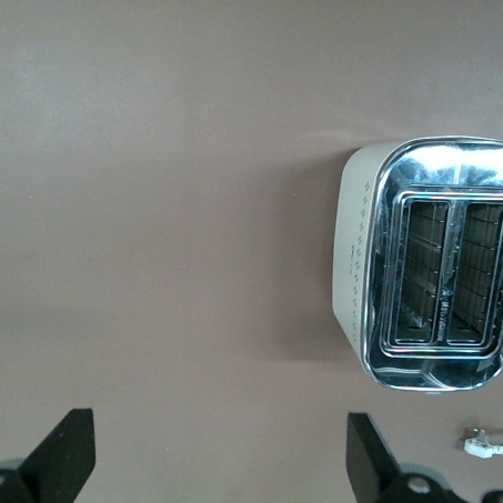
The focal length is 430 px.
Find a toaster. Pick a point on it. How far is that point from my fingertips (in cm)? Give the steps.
Where the fingertips would meet: at (224, 421), depth ≈ 16.4 cm
Toaster: at (435, 212), depth ≈ 40.4 cm
Ahead = object depth − fingertip depth = 40.4 − 16.4 = 24.0 cm
Right of the fingertips ≈ 18.4 cm
Down from the fingertips ≈ -10.9 cm
Total distance = √(ahead² + right² + down²) = √(24.0² + 18.4² + (-10.9)²) = 32.1 cm
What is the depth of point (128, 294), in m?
0.591
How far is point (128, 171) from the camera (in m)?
0.553
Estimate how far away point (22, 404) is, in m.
0.628
